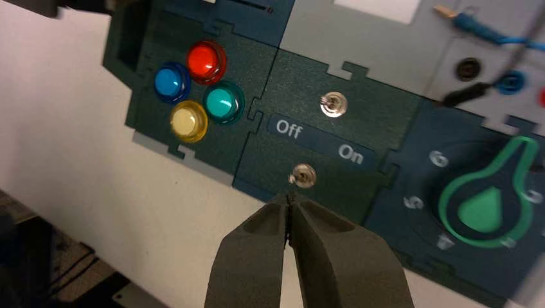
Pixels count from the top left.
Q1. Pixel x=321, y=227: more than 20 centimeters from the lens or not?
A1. no

